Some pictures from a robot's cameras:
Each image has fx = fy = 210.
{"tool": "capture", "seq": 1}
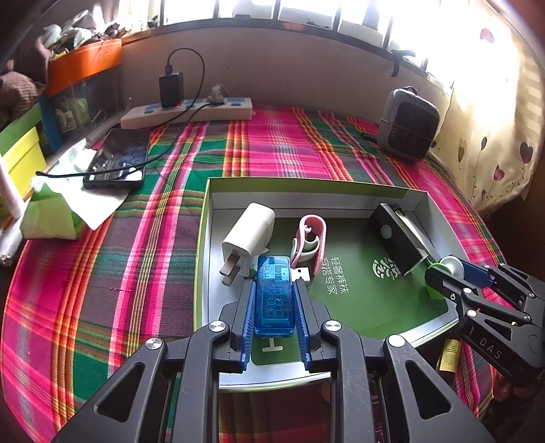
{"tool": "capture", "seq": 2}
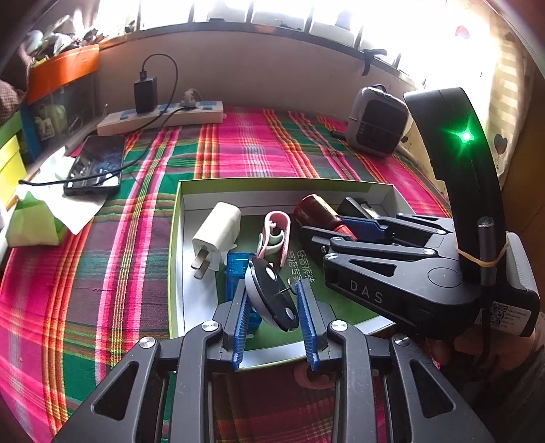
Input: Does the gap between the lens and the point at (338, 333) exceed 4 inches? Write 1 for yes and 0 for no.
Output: 0
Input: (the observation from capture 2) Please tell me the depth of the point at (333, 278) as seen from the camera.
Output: approx. 4.1 inches
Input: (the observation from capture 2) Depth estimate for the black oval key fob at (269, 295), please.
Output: approx. 3.9 inches
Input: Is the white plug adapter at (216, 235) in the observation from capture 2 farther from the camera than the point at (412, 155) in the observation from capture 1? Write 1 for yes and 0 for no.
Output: 0
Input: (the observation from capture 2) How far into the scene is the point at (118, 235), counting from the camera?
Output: approx. 6.2 inches
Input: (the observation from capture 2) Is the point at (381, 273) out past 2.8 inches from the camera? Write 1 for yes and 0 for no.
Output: 1
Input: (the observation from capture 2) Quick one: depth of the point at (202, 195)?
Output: approx. 7.0 inches
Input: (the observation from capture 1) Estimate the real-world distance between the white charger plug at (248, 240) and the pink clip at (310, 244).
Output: approx. 2.0 inches
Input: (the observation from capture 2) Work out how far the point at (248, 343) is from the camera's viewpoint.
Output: approx. 4.8 inches
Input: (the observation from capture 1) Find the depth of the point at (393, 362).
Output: approx. 2.0 inches
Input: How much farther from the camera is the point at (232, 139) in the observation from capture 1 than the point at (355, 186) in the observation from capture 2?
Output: 2.3 inches
